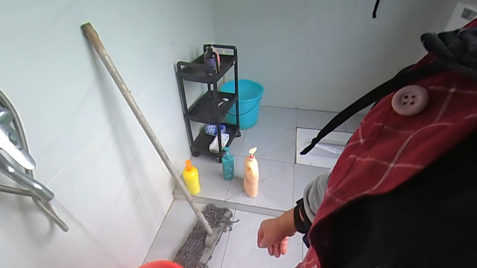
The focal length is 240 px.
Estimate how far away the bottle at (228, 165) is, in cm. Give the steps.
Opposite edges: (227, 147), (228, 180)
True size ≈ 19.1 cm
Size in pixels = √((228 - 227)² + (180 - 147)²) = 33 px
Depth = focal length · true size / size in pixels = 240 · 19.1 / 33 = 138.9 cm
